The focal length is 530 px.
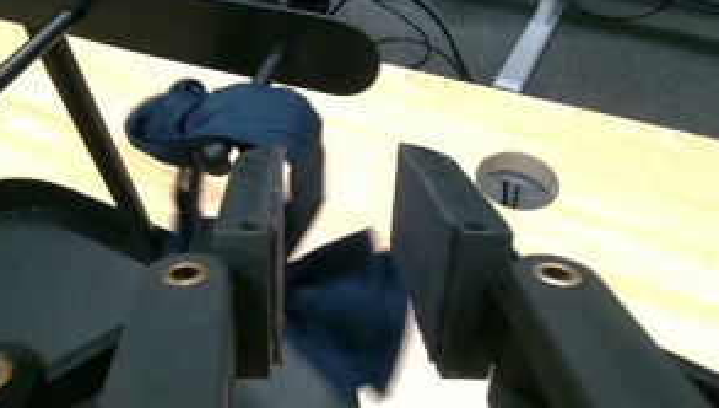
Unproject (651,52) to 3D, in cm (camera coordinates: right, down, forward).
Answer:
(78.9, -41.4, 152.8)

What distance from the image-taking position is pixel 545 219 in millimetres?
328

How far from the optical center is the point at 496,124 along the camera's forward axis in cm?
38.2

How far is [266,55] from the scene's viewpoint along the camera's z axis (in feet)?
0.45

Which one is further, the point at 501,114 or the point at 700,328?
the point at 501,114

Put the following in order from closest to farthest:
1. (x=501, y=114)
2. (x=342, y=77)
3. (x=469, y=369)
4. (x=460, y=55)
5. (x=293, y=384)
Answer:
(x=469, y=369) → (x=342, y=77) → (x=293, y=384) → (x=501, y=114) → (x=460, y=55)

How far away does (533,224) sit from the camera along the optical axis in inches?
12.81

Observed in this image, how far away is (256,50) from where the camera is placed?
138 mm

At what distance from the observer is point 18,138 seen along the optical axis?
1.226 ft

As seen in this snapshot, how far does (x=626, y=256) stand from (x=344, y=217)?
0.16 m

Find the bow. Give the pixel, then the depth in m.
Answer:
(244, 119), 0.100 m

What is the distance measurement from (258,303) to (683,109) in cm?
154.5

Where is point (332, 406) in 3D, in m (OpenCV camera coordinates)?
(-0.013, 0.094, 0.253)

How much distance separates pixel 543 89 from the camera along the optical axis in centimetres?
142.2

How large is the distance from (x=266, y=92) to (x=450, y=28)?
1621mm

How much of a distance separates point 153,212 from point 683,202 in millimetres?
322

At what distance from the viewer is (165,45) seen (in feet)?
0.48

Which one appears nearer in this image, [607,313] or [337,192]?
[607,313]
